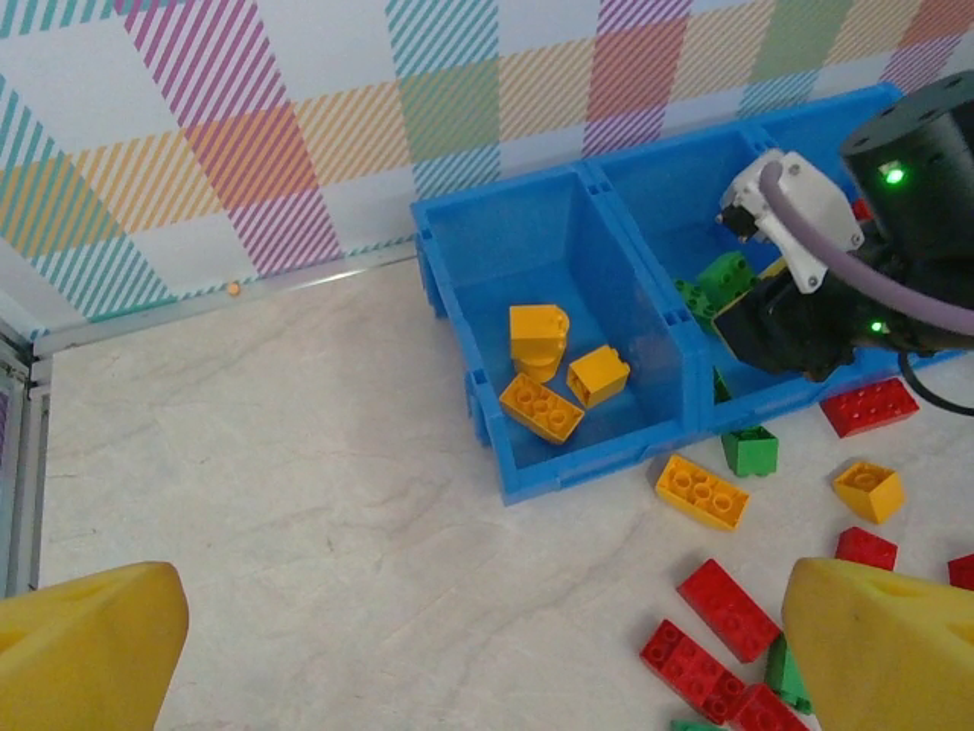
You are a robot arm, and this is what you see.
Carrying the small green brick seen at (x=749, y=450) to the yellow brick seen at (x=597, y=376) means a horizontal move to the left in the frame.
To line up with the gripper, the blue tray seen at (x=594, y=236) must be moved to the left in this image.
the on-screen vertical direction for getting the small green brick seen at (x=749, y=450) to the blue tray seen at (x=594, y=236) is up
Along the image's vertical axis, the blue tray seen at (x=594, y=236) is displaced from the yellow brick seen at (x=597, y=376) in this direction: up.
